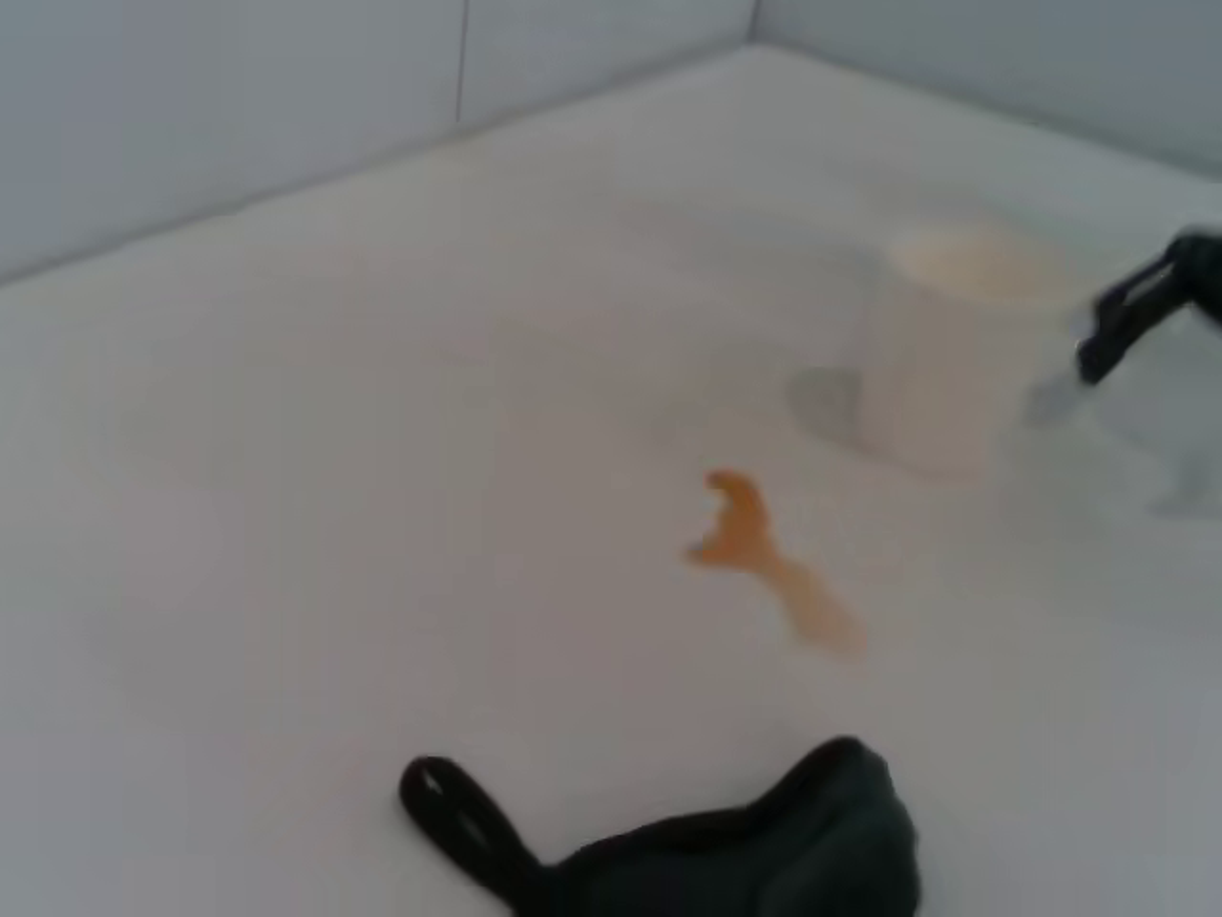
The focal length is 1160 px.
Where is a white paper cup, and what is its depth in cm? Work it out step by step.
Position in the image: (930, 363)
Opposite edges: (899, 461), (1002, 230)
Apparent size = √((1002 - 899)² + (461 - 230)²) = 253 px
Real size ≈ 9.7 cm
Distance from the camera = focal length × real size / apparent size = 1160 × 9.7 / 253 = 44.5 cm
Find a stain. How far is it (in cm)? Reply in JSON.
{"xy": [739, 543], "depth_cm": 41.1}
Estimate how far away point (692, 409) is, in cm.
48.2
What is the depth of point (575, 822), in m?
0.304
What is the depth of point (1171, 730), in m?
0.365
